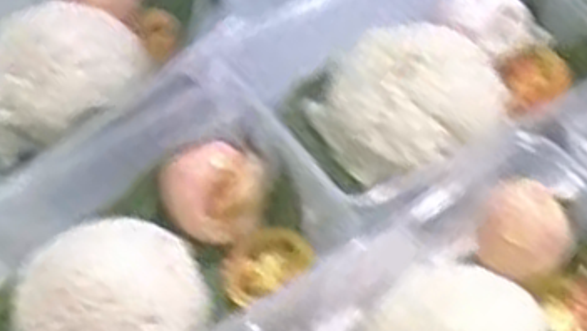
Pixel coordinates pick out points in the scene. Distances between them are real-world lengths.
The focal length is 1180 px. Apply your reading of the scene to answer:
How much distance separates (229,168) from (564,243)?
0.152m

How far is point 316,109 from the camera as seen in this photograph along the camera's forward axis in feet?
1.963

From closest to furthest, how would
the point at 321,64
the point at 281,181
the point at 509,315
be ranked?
the point at 509,315 < the point at 281,181 < the point at 321,64

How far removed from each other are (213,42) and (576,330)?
0.215 m

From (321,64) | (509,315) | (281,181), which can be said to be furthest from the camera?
(321,64)

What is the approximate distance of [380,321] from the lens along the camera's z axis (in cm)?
49.7

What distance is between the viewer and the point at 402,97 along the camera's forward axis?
55.3 cm

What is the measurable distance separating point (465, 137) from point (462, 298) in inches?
3.33

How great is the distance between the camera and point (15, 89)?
556mm

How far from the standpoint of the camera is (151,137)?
0.562 m

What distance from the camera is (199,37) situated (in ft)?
1.874

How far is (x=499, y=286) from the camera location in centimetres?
49.3

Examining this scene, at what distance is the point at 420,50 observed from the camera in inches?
21.97

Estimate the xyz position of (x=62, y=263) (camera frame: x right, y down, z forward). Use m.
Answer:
(-0.100, 0.042, 0.504)

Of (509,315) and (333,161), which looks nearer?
(509,315)

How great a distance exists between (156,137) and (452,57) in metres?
0.145

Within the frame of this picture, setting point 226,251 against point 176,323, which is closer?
point 176,323

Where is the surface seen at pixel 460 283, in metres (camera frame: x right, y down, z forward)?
(0.069, 0.049, 0.492)

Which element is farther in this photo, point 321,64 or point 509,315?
point 321,64

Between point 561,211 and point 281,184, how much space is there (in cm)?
12.5

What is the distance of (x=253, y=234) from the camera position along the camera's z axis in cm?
54.9

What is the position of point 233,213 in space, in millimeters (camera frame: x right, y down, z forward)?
(-27, 22, 534)

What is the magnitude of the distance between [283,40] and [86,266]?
0.160 m
